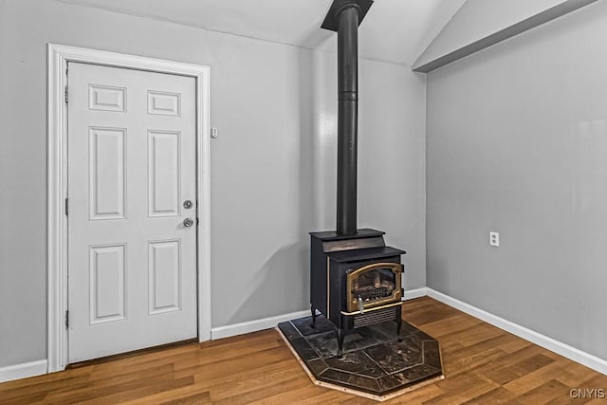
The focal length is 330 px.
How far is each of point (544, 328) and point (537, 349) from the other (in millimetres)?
166

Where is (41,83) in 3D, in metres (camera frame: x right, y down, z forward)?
(-1.66, -0.75, 2.08)

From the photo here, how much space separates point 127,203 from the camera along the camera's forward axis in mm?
2326

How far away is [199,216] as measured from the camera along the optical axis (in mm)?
2496

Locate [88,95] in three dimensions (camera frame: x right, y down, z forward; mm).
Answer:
(-1446, -721, 2203)

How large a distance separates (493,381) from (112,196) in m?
2.75

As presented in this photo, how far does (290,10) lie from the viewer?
8.18 feet

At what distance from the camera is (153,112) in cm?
237

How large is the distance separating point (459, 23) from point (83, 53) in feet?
9.51

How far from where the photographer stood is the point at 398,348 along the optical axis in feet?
7.69

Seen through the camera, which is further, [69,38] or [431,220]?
[431,220]

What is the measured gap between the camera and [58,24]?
83.0 inches

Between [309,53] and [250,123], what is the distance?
33.2 inches

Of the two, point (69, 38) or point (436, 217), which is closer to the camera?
point (69, 38)

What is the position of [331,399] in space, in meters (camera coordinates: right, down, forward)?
(0.16, 1.11, 1.84)

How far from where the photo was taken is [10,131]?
6.64 feet

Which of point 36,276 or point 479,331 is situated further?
point 479,331

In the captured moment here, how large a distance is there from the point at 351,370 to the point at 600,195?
1.95 metres

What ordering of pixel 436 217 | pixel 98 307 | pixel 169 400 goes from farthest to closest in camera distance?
pixel 436 217
pixel 98 307
pixel 169 400

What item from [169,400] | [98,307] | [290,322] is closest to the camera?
[169,400]

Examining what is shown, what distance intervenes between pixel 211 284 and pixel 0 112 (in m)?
1.74

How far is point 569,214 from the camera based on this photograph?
2.26m

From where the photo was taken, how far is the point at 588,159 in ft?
7.09
